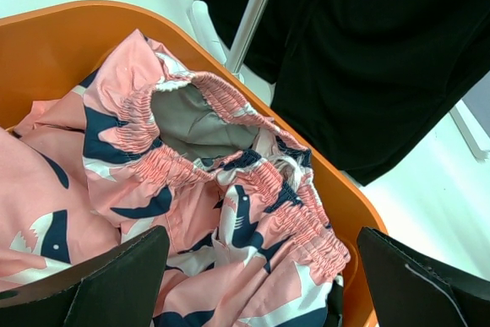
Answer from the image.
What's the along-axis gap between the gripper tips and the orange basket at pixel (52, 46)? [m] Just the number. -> 0.218
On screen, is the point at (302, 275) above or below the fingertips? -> Below
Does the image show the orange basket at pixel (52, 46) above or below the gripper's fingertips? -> Above
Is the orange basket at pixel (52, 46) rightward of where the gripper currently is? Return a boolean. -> False
